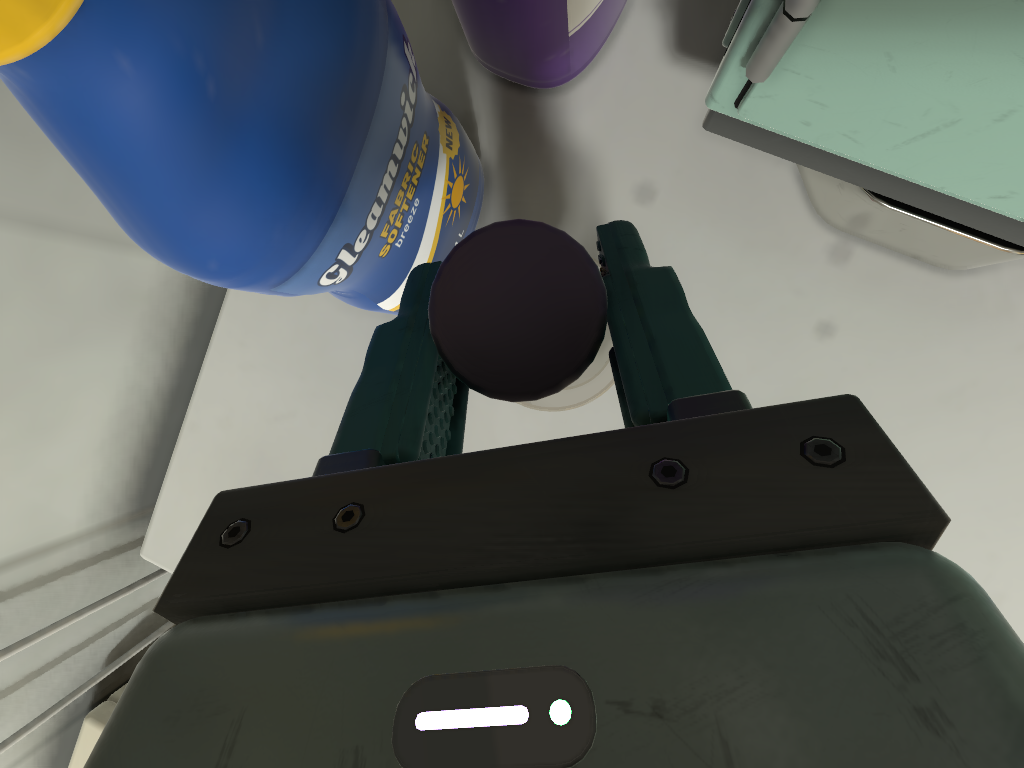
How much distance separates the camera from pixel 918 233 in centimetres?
24.0

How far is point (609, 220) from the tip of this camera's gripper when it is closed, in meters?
0.166

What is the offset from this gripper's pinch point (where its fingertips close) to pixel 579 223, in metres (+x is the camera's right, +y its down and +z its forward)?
(0.036, -0.066, 0.145)

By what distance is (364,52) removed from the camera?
0.460 ft

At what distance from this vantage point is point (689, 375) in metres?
0.085

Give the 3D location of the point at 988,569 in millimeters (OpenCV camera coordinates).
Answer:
(269, 105, 277)

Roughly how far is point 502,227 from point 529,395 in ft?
0.125

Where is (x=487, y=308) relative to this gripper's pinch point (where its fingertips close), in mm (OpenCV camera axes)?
(-10, 14, -39)

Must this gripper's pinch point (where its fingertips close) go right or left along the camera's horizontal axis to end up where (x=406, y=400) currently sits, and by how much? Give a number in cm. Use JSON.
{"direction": "left", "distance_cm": 2.6}

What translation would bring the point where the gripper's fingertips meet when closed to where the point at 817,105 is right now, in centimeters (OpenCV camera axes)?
(10.1, -6.6, 1.9)

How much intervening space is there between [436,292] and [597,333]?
0.125ft

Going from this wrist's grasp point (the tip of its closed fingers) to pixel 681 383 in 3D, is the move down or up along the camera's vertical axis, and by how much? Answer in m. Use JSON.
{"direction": "down", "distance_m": 0.031}

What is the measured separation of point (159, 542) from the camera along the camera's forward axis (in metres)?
0.357

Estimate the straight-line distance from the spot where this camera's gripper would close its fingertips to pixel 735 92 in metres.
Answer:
0.121

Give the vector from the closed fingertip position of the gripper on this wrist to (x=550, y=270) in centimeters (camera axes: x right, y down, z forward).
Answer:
(0.4, 0.6, -4.1)

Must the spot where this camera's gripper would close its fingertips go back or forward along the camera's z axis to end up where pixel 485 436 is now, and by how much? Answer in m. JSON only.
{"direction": "forward", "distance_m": 0.164}

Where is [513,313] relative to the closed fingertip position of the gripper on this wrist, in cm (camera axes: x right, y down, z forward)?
(-0.4, 1.5, -4.0)

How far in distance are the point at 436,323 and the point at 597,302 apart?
37 mm

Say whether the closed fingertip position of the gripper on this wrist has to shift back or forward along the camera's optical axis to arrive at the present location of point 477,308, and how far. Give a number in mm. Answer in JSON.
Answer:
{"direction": "back", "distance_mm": 38}

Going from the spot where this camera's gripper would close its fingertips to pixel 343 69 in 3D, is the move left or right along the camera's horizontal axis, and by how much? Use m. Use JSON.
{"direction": "left", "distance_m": 0.051}
